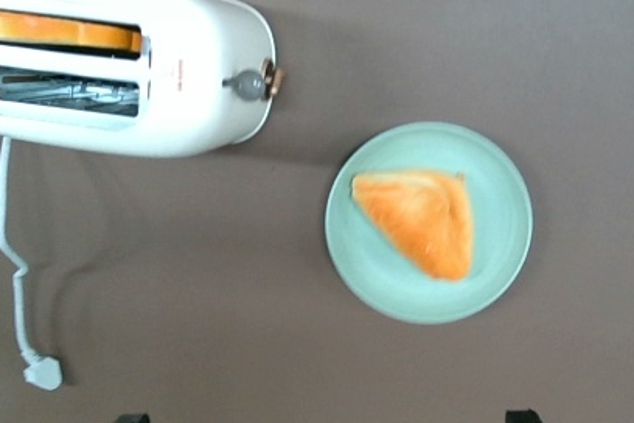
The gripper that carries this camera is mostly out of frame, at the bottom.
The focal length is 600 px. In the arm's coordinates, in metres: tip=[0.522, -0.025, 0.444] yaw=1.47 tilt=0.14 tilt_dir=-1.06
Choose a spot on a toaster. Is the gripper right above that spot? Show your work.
Toaster: at (103, 62)
Going straight down, the gripper lands at: (417, 160)
Offset right in the image ≈ -0.225 m
Offset up in the image ≈ 0.098 m
Image right, in the arm's axes = (cos(yaw), sin(yaw)) = (cos(1.47), sin(1.47)) = (0.101, 0.995)
Image up, in the arm's axes = (-sin(yaw), cos(yaw)) = (-0.995, 0.101)
Move = offset right × image right + offset up × image up = -0.225 × (0.101, 0.995) + 0.098 × (-0.995, 0.101) = (-0.120, -0.214) m
Target = tip + move = (0.522, -0.025) + (-0.120, -0.214) = (0.402, -0.239) m
Distance to move = √((-0.120)² + (-0.214)²) = 0.245 m
Lined up (within 0.02 m)? 0.245 ≥ 0.02, so no
